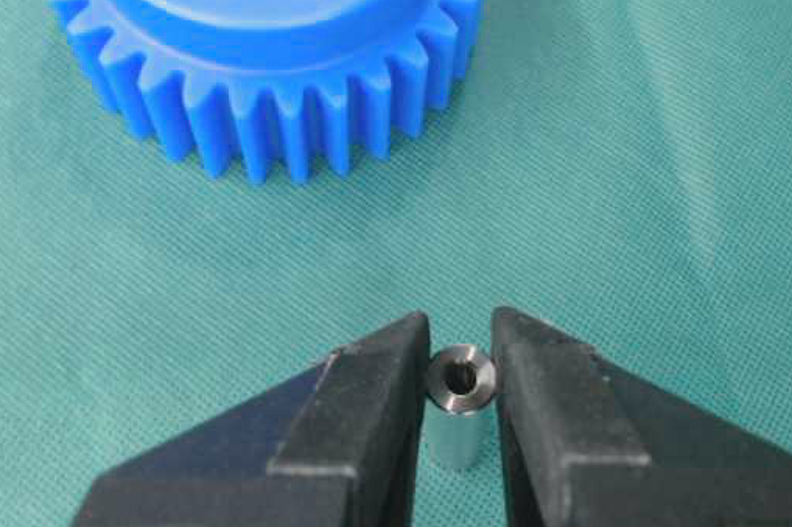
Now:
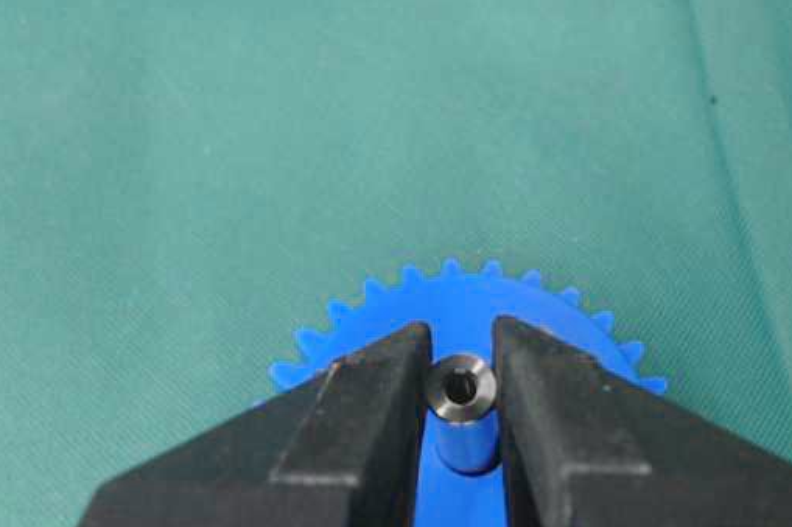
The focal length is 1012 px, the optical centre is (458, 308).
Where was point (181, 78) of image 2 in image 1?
out of view
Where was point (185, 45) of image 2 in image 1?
out of view
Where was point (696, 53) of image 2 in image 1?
out of view
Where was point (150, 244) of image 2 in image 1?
out of view
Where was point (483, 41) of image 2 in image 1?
out of view
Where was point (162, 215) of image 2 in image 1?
out of view
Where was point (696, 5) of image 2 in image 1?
out of view
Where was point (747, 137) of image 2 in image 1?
out of view
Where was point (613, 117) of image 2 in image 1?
out of view
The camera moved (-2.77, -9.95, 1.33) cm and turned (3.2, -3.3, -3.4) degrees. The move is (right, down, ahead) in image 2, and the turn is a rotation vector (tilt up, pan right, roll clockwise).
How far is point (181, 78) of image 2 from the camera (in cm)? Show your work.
Match in image 1: out of view, so can't triangulate
Depth by eye ~ 26.3 cm
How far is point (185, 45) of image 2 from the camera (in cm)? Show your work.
Match in image 1: out of view, so can't triangulate
Depth by eye ~ 26.8 cm
